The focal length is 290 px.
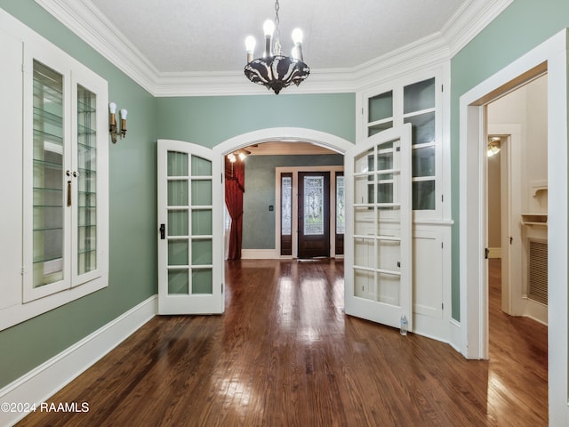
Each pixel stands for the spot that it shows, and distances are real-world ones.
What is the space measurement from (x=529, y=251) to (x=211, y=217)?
376 cm

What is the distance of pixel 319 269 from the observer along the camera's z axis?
6.27 metres

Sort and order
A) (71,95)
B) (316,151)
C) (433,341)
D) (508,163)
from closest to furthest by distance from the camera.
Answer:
(71,95), (433,341), (508,163), (316,151)

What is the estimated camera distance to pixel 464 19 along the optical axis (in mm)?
2398

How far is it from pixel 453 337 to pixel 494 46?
2.41m

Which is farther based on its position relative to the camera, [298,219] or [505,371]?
[298,219]

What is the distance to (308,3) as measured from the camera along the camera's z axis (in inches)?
89.4

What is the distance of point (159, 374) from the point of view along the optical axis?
226cm

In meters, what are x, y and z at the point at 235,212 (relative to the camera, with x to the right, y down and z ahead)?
(-1.28, -0.03, 7.54)

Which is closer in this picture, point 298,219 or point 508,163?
point 508,163

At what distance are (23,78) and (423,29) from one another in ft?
10.3

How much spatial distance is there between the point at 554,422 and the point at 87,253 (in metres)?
3.32

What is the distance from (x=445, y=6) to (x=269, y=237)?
6.06 metres

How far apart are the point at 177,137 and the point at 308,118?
163cm

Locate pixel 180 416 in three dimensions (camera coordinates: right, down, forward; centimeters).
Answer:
(-63, 124, 178)

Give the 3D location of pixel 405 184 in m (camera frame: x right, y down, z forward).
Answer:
(1.23, -0.29, 2.96)

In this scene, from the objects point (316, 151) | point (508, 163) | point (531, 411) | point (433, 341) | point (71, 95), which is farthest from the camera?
point (316, 151)

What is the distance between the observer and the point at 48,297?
2006 millimetres

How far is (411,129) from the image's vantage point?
2939 millimetres

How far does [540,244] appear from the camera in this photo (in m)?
3.22

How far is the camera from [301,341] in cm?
282

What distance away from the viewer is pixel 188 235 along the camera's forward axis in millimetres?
3537

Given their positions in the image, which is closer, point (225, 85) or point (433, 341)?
point (433, 341)
